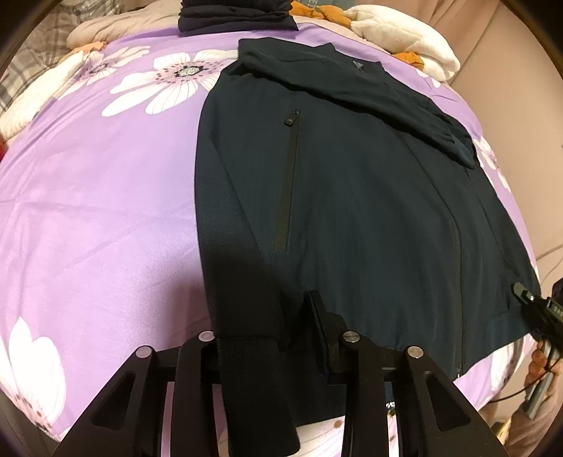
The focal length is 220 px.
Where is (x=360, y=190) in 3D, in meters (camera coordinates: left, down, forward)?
(-0.066, -0.042, 0.168)

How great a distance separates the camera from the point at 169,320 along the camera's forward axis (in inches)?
4.15

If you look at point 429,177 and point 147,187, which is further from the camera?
point 429,177

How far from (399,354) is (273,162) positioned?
153 millimetres

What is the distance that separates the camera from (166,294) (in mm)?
111

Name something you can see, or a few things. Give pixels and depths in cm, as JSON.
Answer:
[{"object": "purple floral bedspread", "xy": [98, 196], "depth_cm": 12.4}]

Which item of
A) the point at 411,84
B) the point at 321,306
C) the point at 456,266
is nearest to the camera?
the point at 321,306

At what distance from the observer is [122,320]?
0.10 metres

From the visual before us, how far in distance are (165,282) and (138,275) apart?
0.76 inches

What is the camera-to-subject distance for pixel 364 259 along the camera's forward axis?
140 millimetres

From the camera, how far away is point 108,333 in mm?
91

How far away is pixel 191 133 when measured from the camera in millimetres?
168

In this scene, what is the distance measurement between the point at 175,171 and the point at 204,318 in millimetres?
111

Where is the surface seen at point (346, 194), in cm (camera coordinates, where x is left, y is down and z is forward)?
(-5.1, -3.6, 16.2)

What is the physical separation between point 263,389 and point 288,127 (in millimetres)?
203

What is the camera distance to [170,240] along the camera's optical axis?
12.6 cm

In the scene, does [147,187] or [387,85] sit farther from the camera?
[387,85]

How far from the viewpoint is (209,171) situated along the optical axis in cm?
14.3
